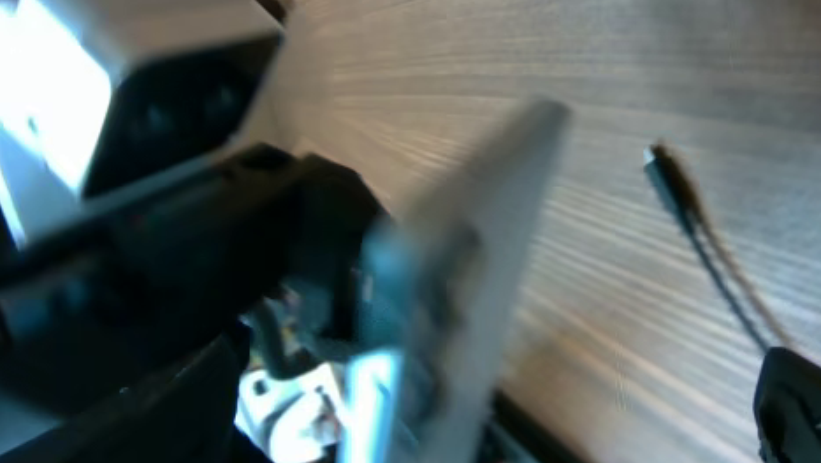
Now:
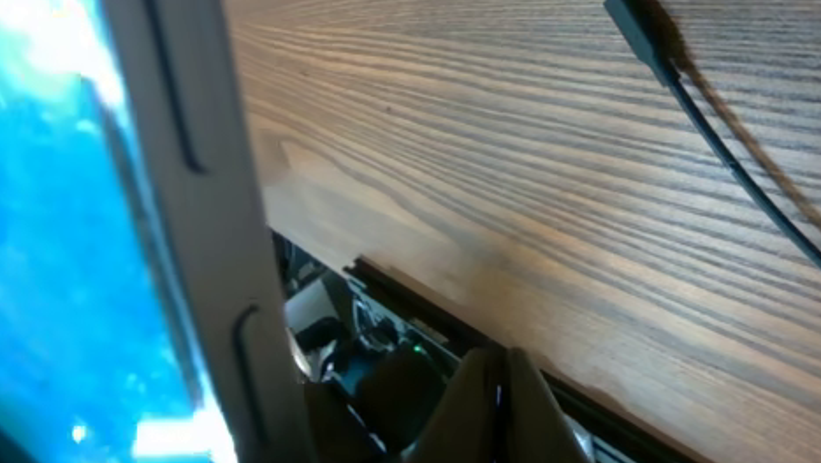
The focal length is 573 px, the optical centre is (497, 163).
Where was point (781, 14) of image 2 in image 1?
[765, 200]
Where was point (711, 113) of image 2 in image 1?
[717, 258]
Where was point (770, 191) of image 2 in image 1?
[758, 325]
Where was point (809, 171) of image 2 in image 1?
[789, 315]
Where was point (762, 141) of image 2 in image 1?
[754, 286]
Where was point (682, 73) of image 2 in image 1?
[697, 226]
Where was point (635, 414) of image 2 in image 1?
out of view
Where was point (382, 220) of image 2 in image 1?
hidden
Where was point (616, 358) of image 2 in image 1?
[639, 451]
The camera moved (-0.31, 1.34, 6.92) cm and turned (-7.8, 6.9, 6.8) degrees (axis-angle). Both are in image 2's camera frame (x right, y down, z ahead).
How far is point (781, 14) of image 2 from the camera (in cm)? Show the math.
Match in image 1: (765, 200)
Lens distortion: small
With the camera's turn undone = (765, 200) rotated by (7.8, -6.9, -6.8) degrees = (684, 95)
Shift in x = 684 - 781 = -97 px
Pixels from centre = 684 - 497 = 187 px
Depth = (focal length * move right - pixels from centre * move ahead) / shift = (573 * (-0.31) - 187 * 6.92) / (-97) = (-177.63 - 1294.04) / (-97) = -1471.67 / (-97) = 15.2 cm
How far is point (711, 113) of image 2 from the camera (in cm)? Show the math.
Match in image 1: (717, 258)
Lens distortion: small
With the camera's turn undone = (717, 258) rotated by (7.8, -6.9, -6.8) degrees = (644, 156)
Shift in x = 644 - 711 = -67 px
Pixels from centre = 644 - 497 = 147 px
Depth = (focal length * move right - pixels from centre * move ahead) / shift = (573 * (-0.31) - 147 * 6.92) / (-67) = (-177.63 - 1017.24) / (-67) = -1194.87 / (-67) = 17.8 cm
